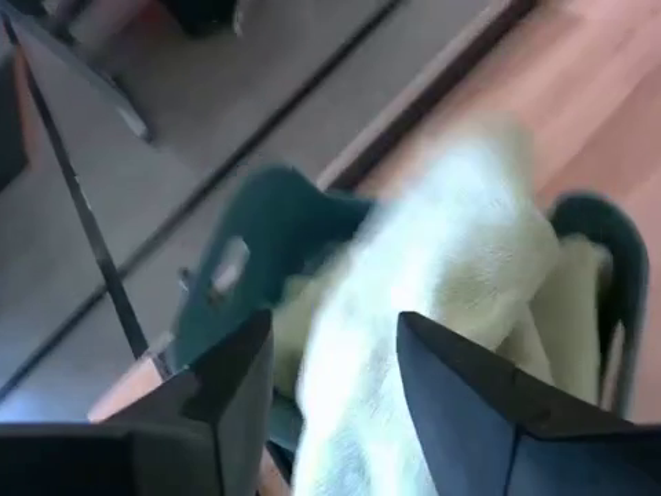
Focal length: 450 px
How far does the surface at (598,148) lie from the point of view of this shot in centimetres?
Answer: 38.6cm or so.
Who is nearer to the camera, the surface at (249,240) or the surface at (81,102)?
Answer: The surface at (249,240) is closer to the camera.
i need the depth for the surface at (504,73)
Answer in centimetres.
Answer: Looks like 44.7cm.
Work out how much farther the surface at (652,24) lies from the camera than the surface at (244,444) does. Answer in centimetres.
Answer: Something like 33.7cm.
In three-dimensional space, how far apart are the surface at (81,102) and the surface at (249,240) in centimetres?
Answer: That's roughly 260.6cm.
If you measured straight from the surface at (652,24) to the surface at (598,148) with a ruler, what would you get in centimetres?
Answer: I'd say 12.8cm.
